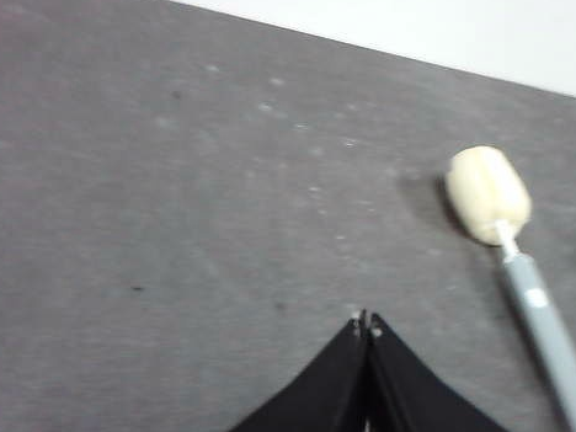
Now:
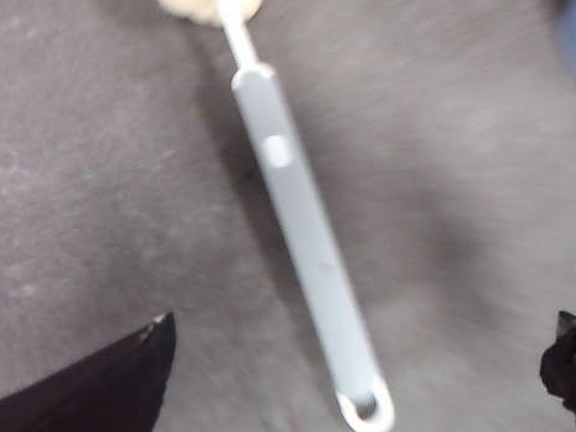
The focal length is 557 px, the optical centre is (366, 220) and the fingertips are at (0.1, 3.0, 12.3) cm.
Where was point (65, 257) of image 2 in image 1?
[385, 314]
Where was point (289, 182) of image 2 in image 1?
[545, 317]
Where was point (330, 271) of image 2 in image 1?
out of view
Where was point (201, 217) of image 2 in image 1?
[471, 325]
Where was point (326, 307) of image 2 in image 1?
out of view
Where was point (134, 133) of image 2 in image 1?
[429, 270]
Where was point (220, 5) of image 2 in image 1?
[498, 224]
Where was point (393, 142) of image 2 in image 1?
out of view
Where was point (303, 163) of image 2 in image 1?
[555, 309]
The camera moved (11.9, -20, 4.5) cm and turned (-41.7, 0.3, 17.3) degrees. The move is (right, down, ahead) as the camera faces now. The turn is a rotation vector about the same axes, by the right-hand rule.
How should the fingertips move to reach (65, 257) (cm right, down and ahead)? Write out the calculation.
In image 1: (385, 314)
Lens distortion: small
Corrected for the turn = (385, 314) rotated by (41.7, -0.3, -17.3) degrees = (346, -134)
Disparity in y = -134 - 257 = -391 px
Pixels from centre = -134 - 220 = -354 px
Depth = (focal length · move down - pixels from centre · move ahead) / disparity = (557 · (-20) - (-354) · 4.5) / (-391) = (-11140 - (-1593)) / (-391) = -9547 / (-391) = 24.4 cm
Right of the camera = (x - centre x) · depth / focal length = (65 - 366) · 24.4 / 557 = -13.2 cm
Down from the camera = (y - centre y) · depth / focal length = (257 - 220) · 24.4 / 557 = 1.6 cm
Offset = (right, down, depth) - fingertips = (-13.2, 1.6, 24.4) - (0.1, 3.0, 12.3) = (-13.3, -1.4, 12.1) cm
Between the fingers? no
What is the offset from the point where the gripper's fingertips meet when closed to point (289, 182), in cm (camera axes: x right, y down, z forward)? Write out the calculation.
In image 1: (545, 317)
Lens distortion: small
Corrected for the turn = (545, 317) rotated by (41.7, -0.3, -17.3) degrees = (531, -195)
Disparity in y = -195 - 182 = -377 px
Pixels from centre = -195 - 220 = -415 px
Depth = (focal length · move down - pixels from centre · move ahead) / disparity = (557 · (-20) - (-415) · 4.5) / (-377) = (-11140 - (-1867.5)) / (-377) = -9272.5 / (-377) = 24.6 cm
Right of the camera = (x - centre x) · depth / focal length = (289 - 366) · 24.6 / 557 = -3.4 cm
Down from the camera = (y - centre y) · depth / focal length = (182 - 220) · 24.6 / 557 = -1.7 cm
Offset = (right, down, depth) - fingertips = (-3.4, -1.7, 24.6) - (0.1, 3.0, 12.3) = (-3.5, -4.7, 12.3) cm
Between the fingers? no
